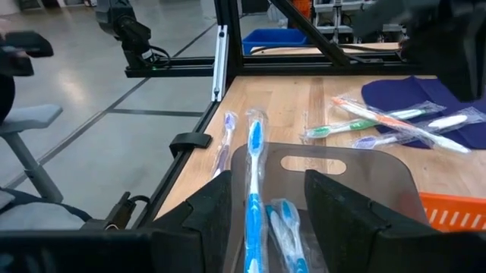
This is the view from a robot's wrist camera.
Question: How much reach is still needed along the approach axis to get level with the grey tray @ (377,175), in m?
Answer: 0.079 m

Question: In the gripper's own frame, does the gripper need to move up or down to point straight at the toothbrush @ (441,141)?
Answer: down

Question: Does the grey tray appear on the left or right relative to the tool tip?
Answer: right

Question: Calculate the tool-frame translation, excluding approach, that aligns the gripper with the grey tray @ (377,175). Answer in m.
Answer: 0.098 m right; 0.043 m down

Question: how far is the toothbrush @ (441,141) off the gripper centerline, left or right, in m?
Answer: 0.224 m right

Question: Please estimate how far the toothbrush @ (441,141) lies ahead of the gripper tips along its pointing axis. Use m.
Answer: 0.173 m

